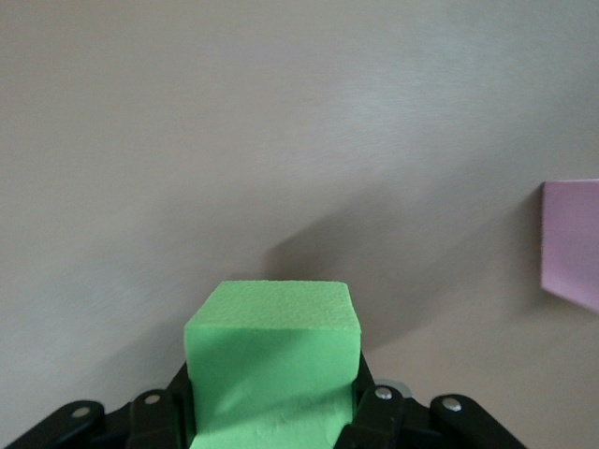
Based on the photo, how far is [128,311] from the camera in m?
0.217

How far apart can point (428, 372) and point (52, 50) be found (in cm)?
28.5

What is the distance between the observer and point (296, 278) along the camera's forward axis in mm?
211

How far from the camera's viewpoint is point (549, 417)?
21.6cm

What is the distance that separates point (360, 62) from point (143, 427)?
0.191 m

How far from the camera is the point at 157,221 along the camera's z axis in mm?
210

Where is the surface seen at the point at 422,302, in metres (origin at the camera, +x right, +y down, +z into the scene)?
(0.070, 0.045, 0.210)

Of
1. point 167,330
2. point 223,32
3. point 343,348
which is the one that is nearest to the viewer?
point 343,348

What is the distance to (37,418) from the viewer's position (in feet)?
0.742

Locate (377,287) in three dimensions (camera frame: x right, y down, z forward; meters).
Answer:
(0.044, 0.036, 0.210)

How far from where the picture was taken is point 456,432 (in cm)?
9.4

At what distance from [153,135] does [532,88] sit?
8.31 inches

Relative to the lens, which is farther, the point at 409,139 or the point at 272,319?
the point at 409,139

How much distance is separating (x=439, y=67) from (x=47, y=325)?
0.902 ft

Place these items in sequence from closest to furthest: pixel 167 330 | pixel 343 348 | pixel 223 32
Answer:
1. pixel 343 348
2. pixel 223 32
3. pixel 167 330

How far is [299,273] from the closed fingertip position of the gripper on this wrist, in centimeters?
5.8

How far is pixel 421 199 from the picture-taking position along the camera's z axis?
0.670 feet

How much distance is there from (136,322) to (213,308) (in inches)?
4.10

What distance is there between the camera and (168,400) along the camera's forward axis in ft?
0.364

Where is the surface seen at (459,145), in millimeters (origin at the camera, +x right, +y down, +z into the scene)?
(87, -45, 200)

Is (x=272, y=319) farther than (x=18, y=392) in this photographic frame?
No

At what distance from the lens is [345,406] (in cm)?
12.3

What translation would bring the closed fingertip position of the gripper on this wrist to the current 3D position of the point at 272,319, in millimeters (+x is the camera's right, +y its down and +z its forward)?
(0, -26, -34)

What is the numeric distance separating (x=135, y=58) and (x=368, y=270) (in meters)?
0.178

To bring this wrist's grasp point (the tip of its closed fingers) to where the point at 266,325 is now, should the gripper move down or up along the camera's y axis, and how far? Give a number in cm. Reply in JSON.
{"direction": "up", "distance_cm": 2.6}

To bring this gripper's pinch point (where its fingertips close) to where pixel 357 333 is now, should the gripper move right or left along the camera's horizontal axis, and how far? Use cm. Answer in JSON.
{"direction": "right", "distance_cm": 3.0}

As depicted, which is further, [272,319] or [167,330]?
[167,330]
